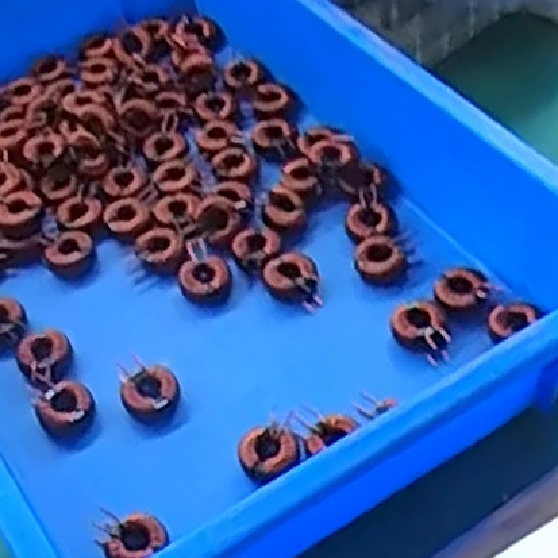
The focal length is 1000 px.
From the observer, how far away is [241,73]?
0.64 metres

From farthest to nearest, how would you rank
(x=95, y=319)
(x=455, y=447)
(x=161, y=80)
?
(x=161, y=80)
(x=95, y=319)
(x=455, y=447)

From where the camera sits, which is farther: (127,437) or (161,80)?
(161,80)

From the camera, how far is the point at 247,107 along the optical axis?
0.62 m

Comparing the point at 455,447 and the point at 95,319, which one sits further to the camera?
the point at 95,319

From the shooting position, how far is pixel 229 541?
35.4 cm

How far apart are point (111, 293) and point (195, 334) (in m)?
0.06

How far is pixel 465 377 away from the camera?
0.39m

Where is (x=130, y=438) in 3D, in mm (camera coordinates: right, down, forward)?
(-72, 77, 479)

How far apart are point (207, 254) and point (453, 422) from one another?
190 millimetres

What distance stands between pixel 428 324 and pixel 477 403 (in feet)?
0.33

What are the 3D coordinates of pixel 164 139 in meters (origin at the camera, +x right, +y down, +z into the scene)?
(-0.069, -0.082, 0.606)

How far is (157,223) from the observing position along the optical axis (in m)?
0.56

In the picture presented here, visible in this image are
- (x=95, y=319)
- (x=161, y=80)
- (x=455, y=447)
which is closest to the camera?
(x=455, y=447)

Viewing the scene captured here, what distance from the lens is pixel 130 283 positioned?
0.54 meters

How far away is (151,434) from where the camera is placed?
1.570ft

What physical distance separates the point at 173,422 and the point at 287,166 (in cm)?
17.9

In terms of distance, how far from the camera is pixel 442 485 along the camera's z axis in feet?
1.47

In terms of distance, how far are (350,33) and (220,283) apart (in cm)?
15.3

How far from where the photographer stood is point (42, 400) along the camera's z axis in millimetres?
482

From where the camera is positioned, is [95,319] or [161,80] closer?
[95,319]

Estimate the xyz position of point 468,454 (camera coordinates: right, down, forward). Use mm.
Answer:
(87, 81, 456)

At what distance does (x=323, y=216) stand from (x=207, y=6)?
0.684ft
